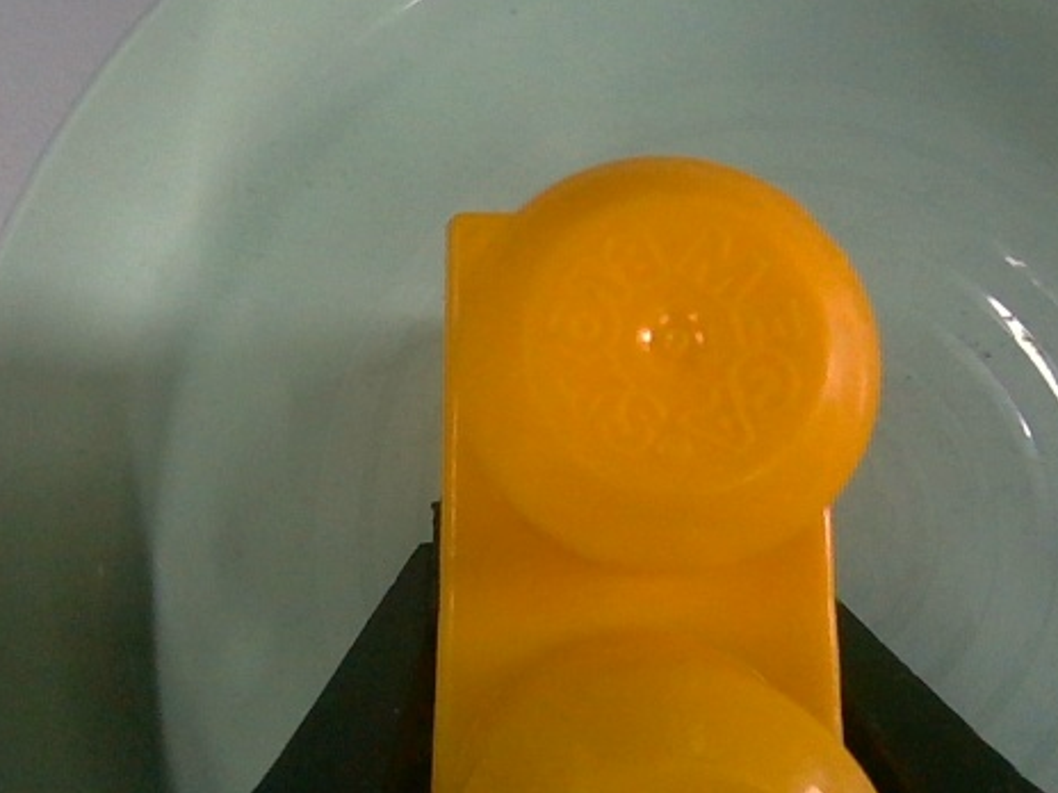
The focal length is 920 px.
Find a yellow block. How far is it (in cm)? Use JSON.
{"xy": [662, 566], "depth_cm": 6.6}
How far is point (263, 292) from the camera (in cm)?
11.1
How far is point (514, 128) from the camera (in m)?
0.113
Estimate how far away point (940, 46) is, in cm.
11.3
